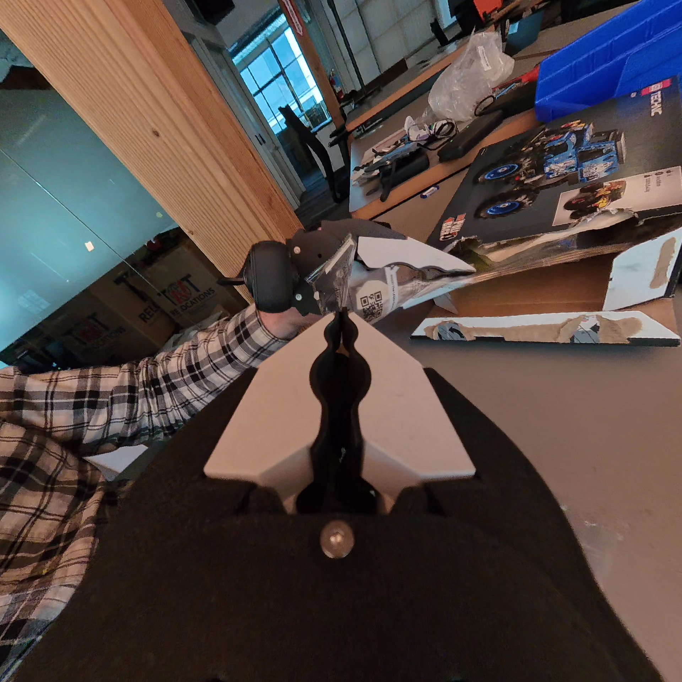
How much distance separates the camera from the box at <553, 177>?
Answer: 27.5 cm.
Tell me if the plaid sleeve at <147, 387> is nearer to the camera than 20 cm. (yes/no)
Answer: No.
Please tell me the depth of the grey table at <553, 443> as seen from the camera.
Answer: 19.3 cm.
What's the depth of the spot at pixel <266, 14> in this frame?
Answer: 443.2 cm.
Which of the two, the torn cardboard strip at <535, 328> or the blue bin at <609, 66>, is further from the camera?
Answer: The blue bin.
